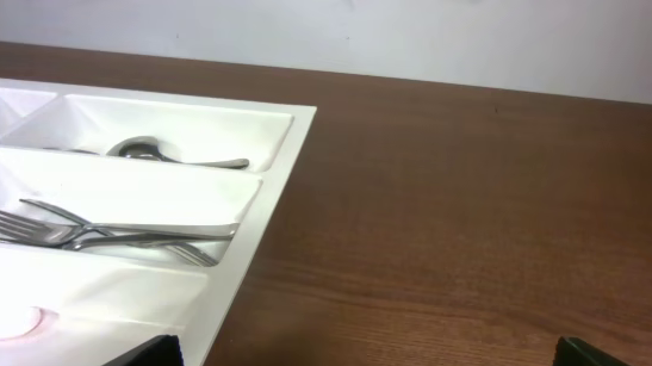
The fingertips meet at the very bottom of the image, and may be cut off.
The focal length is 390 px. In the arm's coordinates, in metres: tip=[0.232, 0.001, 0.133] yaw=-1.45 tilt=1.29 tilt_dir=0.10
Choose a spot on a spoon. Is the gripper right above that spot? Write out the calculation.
Spoon: pixel (137, 148)
Spot straight below the gripper: below the image
Gap right in the image ≈ -0.225 m
Gap up in the image ≈ 0.288 m
Image right, in the arm's axes = (cos(yaw), sin(yaw)) = (cos(-1.45), sin(-1.45)) = (0.121, -0.993)
Image up, in the arm's axes = (-sin(yaw), cos(yaw)) = (0.993, 0.121)
Move = gap right × image right + gap up × image up = -0.225 × (0.121, -0.993) + 0.288 × (0.993, 0.121) = (0.259, 0.258) m
Goal = tip + move = (0.232, 0.001) + (0.259, 0.258) = (0.491, 0.259) m
Length of the move = √(0.259² + 0.258²) = 0.366 m
Lined up (within 0.02 m)? 0.366 ≥ 0.02, so no
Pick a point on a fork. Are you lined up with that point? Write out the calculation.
Fork: pixel (45, 233)
Spot straight below the gripper: below the image
Gap right in the image ≈ -0.251 m
Gap up in the image ≈ 0.173 m
Image right, in the arm's axes = (cos(yaw), sin(yaw)) = (cos(-1.45), sin(-1.45)) = (0.121, -0.993)
Image up, in the arm's axes = (-sin(yaw), cos(yaw)) = (0.993, 0.121)
Move = gap right × image right + gap up × image up = -0.251 × (0.121, -0.993) + 0.173 × (0.993, 0.121) = (0.141, 0.270) m
Goal = tip + move = (0.232, 0.001) + (0.141, 0.270) = (0.373, 0.271) m
Length of the move = √(0.141² + 0.270²) = 0.305 m
Lined up (within 0.02 m)? 0.305 ≥ 0.02, so no
